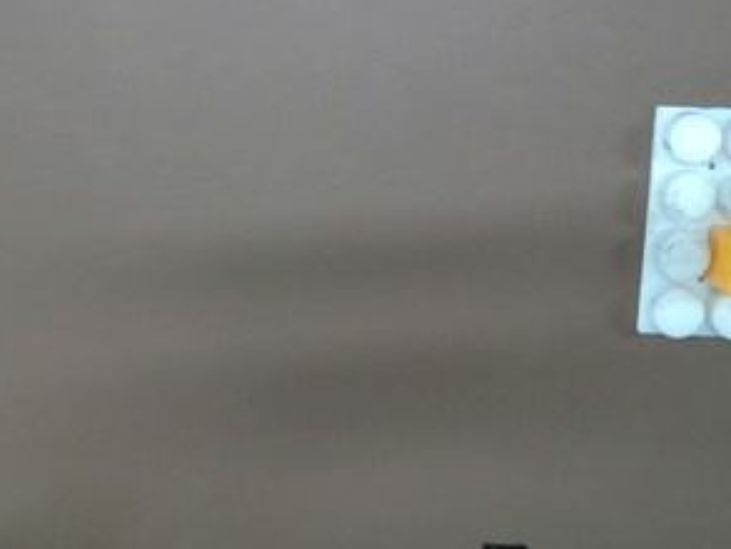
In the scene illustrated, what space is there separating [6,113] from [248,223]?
0.152 m

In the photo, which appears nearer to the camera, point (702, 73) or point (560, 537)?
point (702, 73)

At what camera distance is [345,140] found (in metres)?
0.535

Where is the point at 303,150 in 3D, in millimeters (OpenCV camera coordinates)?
(-35, -69, 536)

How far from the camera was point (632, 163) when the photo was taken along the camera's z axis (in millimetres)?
541

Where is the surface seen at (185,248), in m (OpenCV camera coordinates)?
(-0.103, -0.015, 0.549)

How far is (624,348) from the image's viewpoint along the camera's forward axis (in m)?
0.566

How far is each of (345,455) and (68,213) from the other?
0.215 m

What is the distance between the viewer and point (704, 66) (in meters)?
0.527

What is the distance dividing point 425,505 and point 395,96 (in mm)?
241

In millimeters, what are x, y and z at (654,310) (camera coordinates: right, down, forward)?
(157, 19, 553)

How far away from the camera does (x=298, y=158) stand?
53.7cm

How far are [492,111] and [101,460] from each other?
0.308 m

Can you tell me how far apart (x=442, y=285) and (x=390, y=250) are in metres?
0.036

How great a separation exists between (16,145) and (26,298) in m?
0.090

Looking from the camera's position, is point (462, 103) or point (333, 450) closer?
point (462, 103)

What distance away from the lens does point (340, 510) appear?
1.930 feet

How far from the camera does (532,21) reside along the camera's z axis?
20.48 inches

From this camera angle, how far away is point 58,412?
0.573m

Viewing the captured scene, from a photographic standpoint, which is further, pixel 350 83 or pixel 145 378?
pixel 145 378

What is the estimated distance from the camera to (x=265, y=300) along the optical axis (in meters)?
0.557
